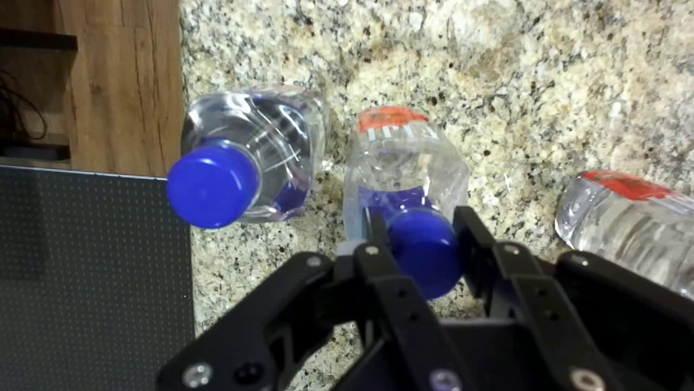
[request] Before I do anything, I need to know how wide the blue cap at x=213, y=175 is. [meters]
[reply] 0.032 m.
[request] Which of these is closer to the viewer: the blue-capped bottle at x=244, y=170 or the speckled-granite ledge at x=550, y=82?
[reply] The blue-capped bottle.
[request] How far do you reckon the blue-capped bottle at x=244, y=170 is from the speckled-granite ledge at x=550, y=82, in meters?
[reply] 0.254 m.
